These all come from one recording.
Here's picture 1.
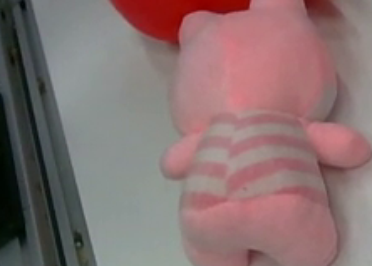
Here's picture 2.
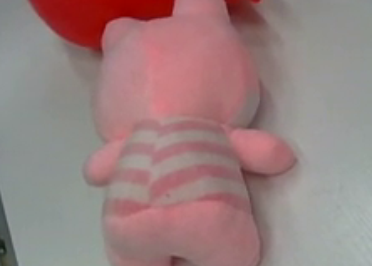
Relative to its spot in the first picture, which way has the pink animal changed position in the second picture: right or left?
left

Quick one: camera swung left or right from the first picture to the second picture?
right

